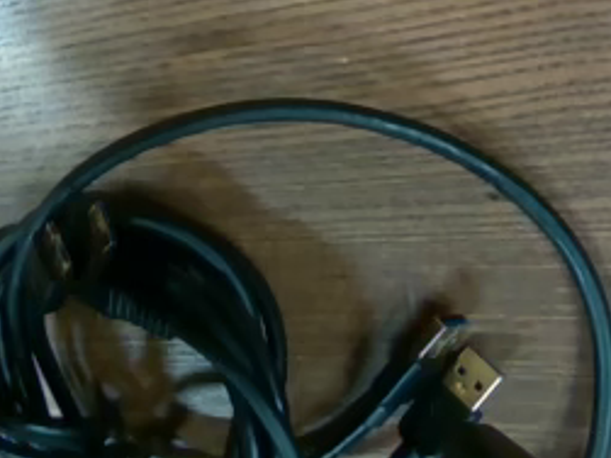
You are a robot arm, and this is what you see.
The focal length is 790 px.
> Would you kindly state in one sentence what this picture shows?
The picture shows a tangle of dark cables with metal-tipped connectors resting on a brown wood-grain surface.
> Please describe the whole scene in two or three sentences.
Dark cables lie on a brown surface with a wood-grain pattern, bundled together at the lower left, with one cable arching in a wide loop across the view. Metal-tipped connectors are visible at the left and at the lower right, where one is a USB-style plug with a gold-coloured metal shell. The image is somewhat blurry, and shadows fall on the surface around the cables.
> Could you estimate how far point [483, 222] is from the camera? (in centimetres) Digits only.
20.6
> depth of the gold plug at pixel [473, 381]
(in centimetres) Digits only.
21.5
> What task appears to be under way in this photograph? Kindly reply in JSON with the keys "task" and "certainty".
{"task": "possibly handling or sorting cables, although no action is clearly visible", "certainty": "low"}
> camera to the point at pixel [144, 356] distance pls
(in centimetres) Digits only.
24.4
